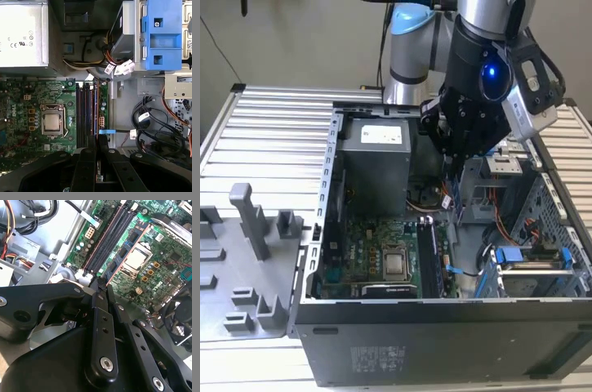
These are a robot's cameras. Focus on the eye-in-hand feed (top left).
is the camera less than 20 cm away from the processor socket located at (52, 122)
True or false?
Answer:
False.
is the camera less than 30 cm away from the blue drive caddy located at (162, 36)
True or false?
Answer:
True.
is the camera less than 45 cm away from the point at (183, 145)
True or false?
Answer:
True.
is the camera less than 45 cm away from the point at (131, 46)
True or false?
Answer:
True.
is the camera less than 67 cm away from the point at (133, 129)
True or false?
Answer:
True.
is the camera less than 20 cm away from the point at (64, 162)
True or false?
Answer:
True.
